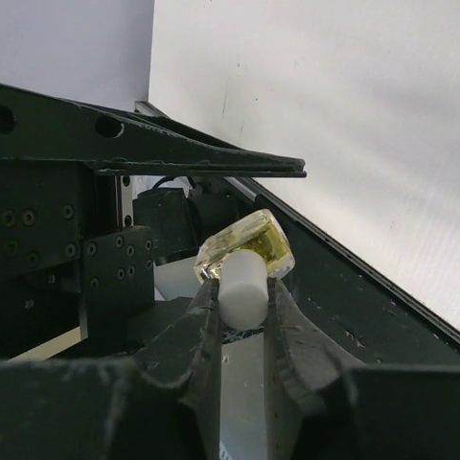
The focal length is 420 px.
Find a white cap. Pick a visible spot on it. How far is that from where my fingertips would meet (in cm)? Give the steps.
Where the fingertips would meet: pixel (248, 283), depth ≈ 14.9 cm
White cap: pixel (243, 272), depth ≈ 13.0 cm
Forward = object depth - fingertip depth = 13.0 - 14.9 = -1.9 cm
Right of the fingertips ≈ -0.1 cm
Down from the fingertips ≈ -0.6 cm
Distance = √(forward² + right² + down²) = √((-1.9)² + (-0.1)² + (-0.6)²) = 2.0 cm
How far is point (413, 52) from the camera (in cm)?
30.6
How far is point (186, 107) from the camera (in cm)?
57.6
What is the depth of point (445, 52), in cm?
28.8
